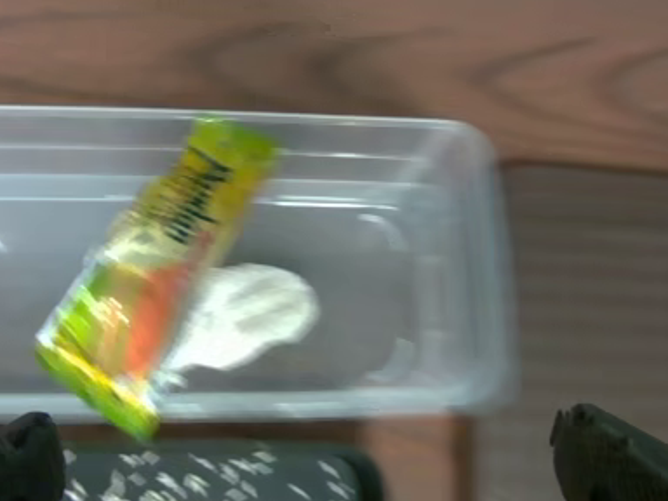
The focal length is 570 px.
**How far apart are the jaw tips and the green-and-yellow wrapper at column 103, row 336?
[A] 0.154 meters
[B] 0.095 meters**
A

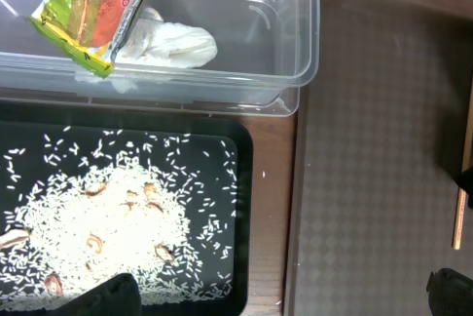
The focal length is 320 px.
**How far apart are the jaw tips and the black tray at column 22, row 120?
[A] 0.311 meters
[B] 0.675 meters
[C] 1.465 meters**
A

